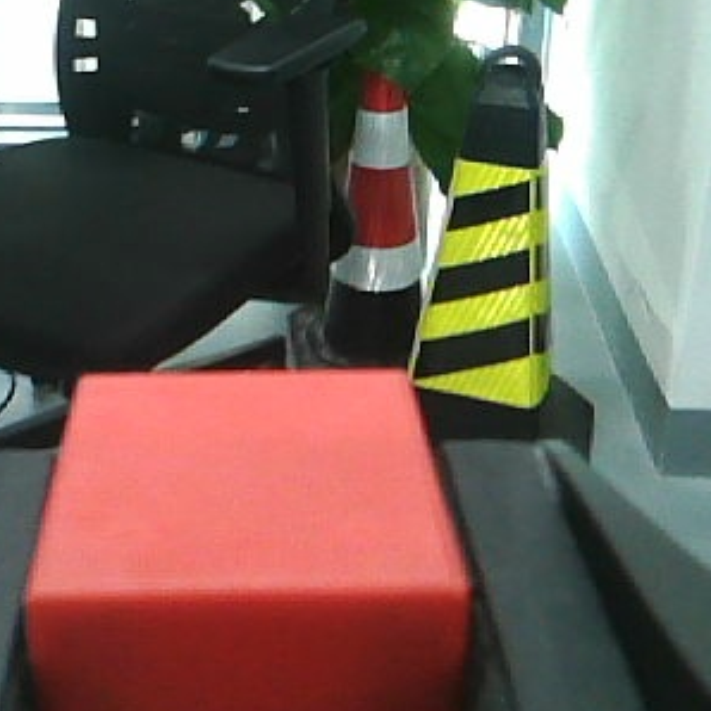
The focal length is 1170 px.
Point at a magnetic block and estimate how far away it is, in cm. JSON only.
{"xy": [251, 595], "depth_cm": 7.8}
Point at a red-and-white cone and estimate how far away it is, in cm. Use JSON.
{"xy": [373, 280], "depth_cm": 181.8}
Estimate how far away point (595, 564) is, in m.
0.08
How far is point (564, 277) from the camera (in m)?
2.09
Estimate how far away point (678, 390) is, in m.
1.56
